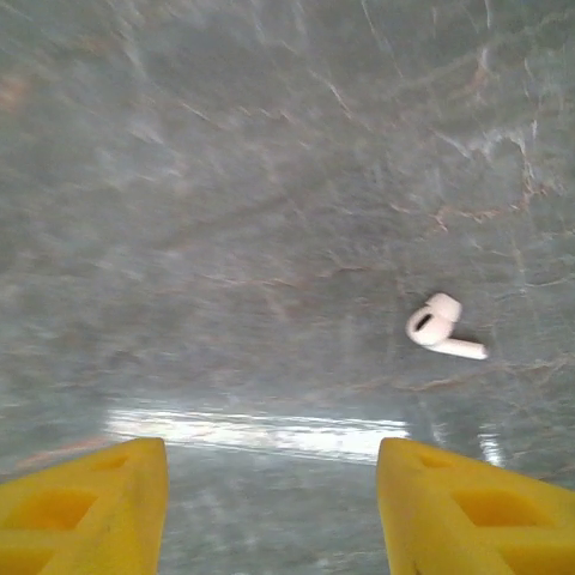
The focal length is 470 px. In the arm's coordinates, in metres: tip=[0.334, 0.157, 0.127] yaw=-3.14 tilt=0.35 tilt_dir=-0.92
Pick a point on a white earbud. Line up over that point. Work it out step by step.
White earbud: at (440, 330)
Going straight down, the gripper lands at: (327, 322)
Gap right in the picture ≈ 0.044 m
Gap up in the picture ≈ 0.002 m
Picture right, in the arm's axes = (cos(yaw), sin(yaw)) = (cos(-3.14), sin(-3.14)) = (-1.000, -0.002)
Picture up, in the arm's axes = (-sin(yaw), cos(yaw)) = (0.002, -1.000)
Move = gap right × picture right + gap up × picture up = 0.044 × (-1.000, -0.002) + 0.002 × (0.002, -1.000) = (-0.044, -0.002) m
Target = tip + move = (0.334, 0.157) + (-0.044, -0.002) = (0.290, 0.155) m
Distance to move = √((-0.044)² + (-0.002)²) = 0.044 m
Lined up already (within 0.02 m)? 0.044 ≥ 0.02, so no
